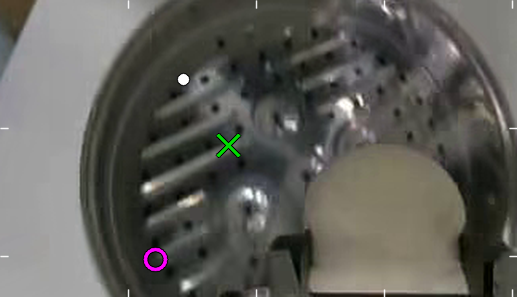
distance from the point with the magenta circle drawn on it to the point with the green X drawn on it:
93 millimeters
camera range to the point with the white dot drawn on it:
411 millimeters
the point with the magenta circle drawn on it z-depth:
383 millimeters
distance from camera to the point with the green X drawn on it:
403 millimeters
